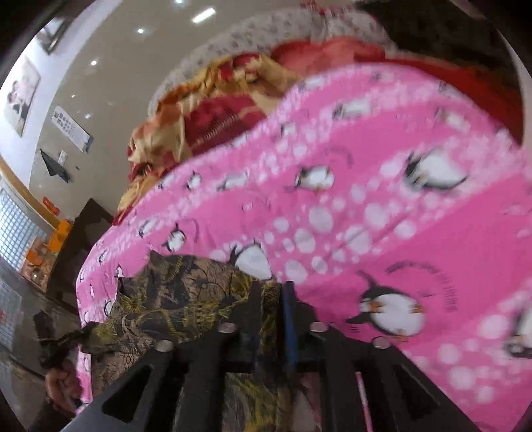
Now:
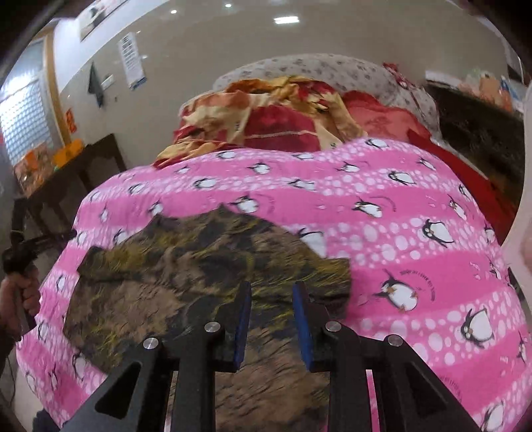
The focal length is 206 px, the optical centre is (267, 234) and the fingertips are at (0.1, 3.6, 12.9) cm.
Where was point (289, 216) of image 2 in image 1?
[216, 237]
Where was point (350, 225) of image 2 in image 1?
[289, 217]
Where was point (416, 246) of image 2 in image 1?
[402, 213]
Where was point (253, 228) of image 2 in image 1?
[180, 270]
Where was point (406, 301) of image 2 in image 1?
[404, 321]
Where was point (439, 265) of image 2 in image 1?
[453, 234]
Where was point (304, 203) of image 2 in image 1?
[229, 210]
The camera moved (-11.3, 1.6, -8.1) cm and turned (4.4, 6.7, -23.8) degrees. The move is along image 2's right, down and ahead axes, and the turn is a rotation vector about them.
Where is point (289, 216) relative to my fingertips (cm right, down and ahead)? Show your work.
Same point in image 1: (216, 237)
Lens distortion: small
Without the rotation = (216, 237) rotated by (-4.4, -6.7, 23.8) degrees = (190, 226)
Shift in x = 190 − 289 = -99 px
Pixels from centre = 190 − 267 = -77 px
Depth = (focal length × move right − pixels from centre × move ahead) / shift = (206 × (-11.3) − (-77) × (-8.1)) / (-99) = (-2327.8 − 623.7) / (-99) = -2951.5 / (-99) = 29.8 cm
Right of the camera = (x − centre x) × depth / focal length = (289 − 267) × 29.8 / 206 = 3.2 cm
Down from the camera = (y − centre y) × depth / focal length = (216 − 234) × 29.8 / 206 = -2.6 cm
Offset = (right, down, depth) − fingertips = (3.2, -2.6, 29.8) − (0.1, 3.6, 12.9) = (3.1, -6.2, 16.9) cm
Between the fingers? no
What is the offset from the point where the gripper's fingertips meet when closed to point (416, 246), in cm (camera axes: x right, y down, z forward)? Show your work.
Same point in image 1: (402, 213)
Lens distortion: too large to triangulate
Estimated depth ≈ 21.3 cm
Right of the camera ≈ 19.0 cm
Down from the camera ≈ 1.5 cm
Offset = (right, down, depth) − fingertips = (19.0, 1.5, 21.3) − (0.1, 3.6, 12.9) = (18.9, -2.1, 8.4) cm
Between the fingers? no
